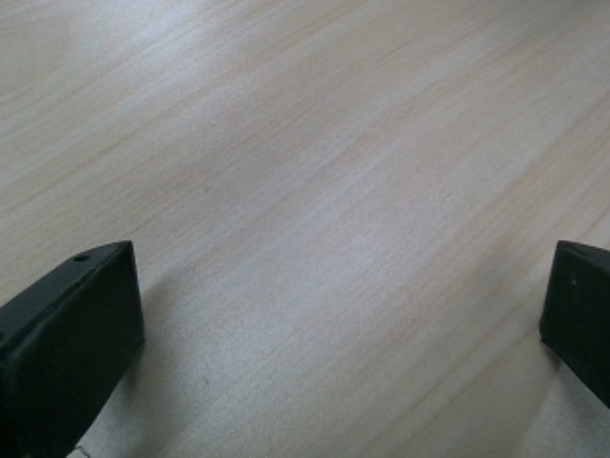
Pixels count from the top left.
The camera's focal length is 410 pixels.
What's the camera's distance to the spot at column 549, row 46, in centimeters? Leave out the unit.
14.1

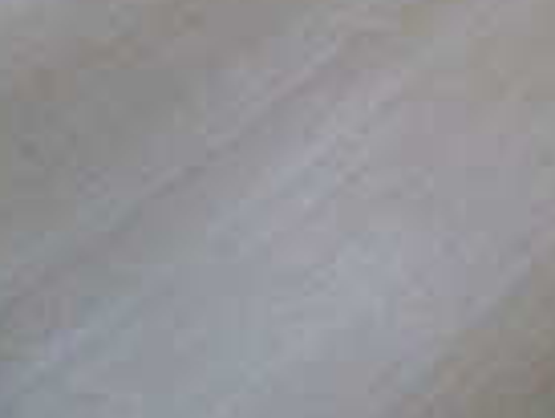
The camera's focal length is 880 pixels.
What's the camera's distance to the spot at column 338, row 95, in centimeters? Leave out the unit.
11.8

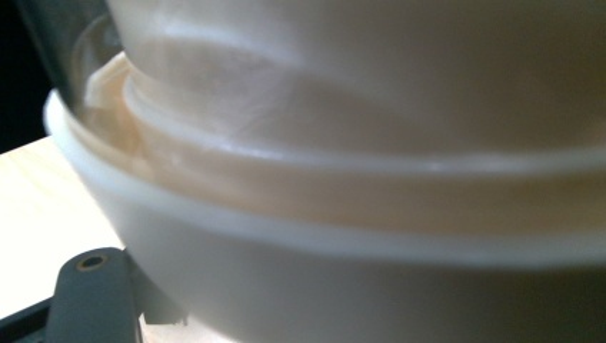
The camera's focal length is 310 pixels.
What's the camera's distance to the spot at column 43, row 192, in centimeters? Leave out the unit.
35.5

